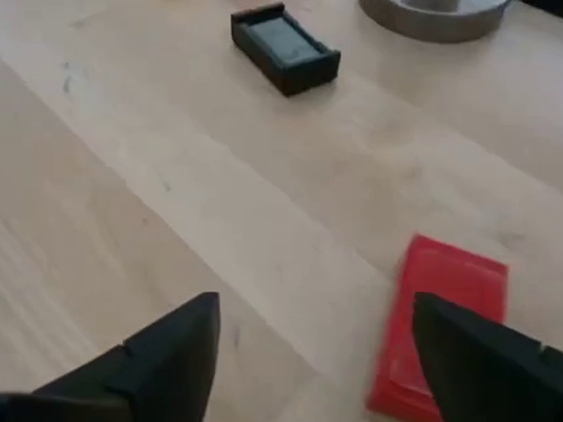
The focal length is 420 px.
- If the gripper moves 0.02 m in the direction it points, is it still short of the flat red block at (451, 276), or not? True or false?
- True
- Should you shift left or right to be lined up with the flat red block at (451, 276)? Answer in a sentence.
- The flat red block at (451, 276) is positioned to the gripper's right.
